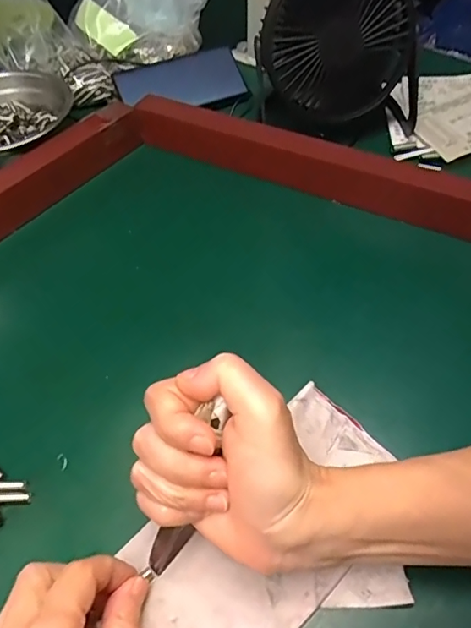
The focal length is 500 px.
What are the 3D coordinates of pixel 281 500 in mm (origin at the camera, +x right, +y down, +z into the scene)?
(18, 75, 200)

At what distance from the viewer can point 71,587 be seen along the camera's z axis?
21.1 centimetres

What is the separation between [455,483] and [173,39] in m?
0.514

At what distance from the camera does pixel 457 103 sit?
0.498 metres

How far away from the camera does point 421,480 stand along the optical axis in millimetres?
221

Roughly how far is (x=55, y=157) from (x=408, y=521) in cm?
38.2

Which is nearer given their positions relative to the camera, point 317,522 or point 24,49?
point 317,522

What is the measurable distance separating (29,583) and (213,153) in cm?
36.2

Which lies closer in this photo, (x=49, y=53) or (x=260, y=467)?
(x=260, y=467)

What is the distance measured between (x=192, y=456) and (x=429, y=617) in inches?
5.54

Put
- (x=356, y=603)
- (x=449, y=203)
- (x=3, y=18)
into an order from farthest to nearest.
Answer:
(x=3, y=18) → (x=449, y=203) → (x=356, y=603)

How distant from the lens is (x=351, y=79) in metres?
0.432

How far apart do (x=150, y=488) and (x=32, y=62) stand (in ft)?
1.524

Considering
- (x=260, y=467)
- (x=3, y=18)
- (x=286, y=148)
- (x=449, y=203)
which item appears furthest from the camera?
(x=3, y=18)

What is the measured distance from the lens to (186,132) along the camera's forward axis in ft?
1.493

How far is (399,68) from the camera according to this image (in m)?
0.439

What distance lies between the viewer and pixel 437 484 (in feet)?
0.721

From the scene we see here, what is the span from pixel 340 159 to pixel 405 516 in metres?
0.286

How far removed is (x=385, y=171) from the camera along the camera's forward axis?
0.391 meters

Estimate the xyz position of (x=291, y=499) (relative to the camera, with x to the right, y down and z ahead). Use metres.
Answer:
(0.023, 0.075, 0.201)

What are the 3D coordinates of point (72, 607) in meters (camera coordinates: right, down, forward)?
(-0.067, 0.120, 0.204)

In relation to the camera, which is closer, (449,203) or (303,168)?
(449,203)

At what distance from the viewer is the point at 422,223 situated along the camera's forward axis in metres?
0.399
